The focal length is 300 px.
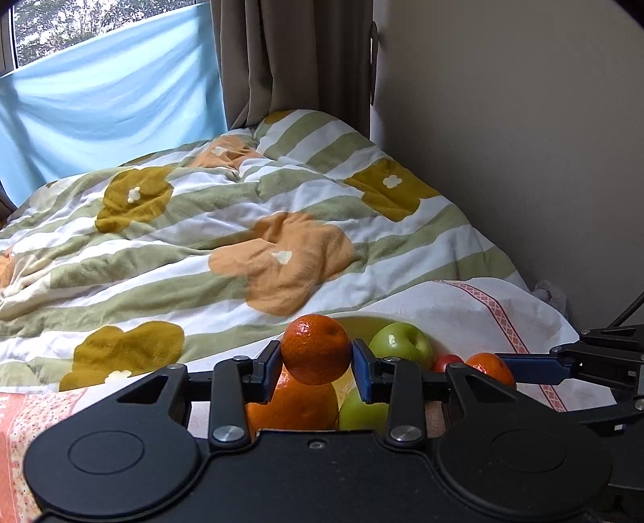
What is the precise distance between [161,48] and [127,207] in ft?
2.526

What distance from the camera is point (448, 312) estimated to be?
293 mm

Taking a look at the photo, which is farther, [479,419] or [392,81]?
[392,81]

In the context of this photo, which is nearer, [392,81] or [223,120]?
[392,81]

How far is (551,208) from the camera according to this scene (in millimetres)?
592

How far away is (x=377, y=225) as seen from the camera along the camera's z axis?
2.158 ft

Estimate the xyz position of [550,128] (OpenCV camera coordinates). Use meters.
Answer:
(0.578, -0.375, 0.504)

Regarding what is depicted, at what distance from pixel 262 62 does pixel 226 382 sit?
3.483ft

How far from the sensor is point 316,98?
1.020 metres

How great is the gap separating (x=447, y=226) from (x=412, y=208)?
0.364 ft

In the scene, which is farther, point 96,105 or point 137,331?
point 96,105

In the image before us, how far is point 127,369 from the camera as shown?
1.420 ft

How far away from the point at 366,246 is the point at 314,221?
12.5 cm

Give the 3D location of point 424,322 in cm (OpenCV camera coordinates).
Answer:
(10.8, 4.3, 28.9)

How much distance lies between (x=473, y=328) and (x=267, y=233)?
48.1cm

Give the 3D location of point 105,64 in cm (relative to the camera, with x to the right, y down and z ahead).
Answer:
(-86.4, -87.5, 74.2)

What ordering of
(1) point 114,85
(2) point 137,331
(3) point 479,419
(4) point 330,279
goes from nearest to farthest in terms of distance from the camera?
(3) point 479,419 < (2) point 137,331 < (4) point 330,279 < (1) point 114,85

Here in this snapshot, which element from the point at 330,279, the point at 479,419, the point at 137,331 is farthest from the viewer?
the point at 330,279

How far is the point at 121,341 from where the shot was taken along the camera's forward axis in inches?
17.81

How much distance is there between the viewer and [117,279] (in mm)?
557

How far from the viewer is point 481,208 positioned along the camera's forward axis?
2.720ft

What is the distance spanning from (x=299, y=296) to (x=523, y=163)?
2.255 feet

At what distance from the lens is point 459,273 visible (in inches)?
21.45
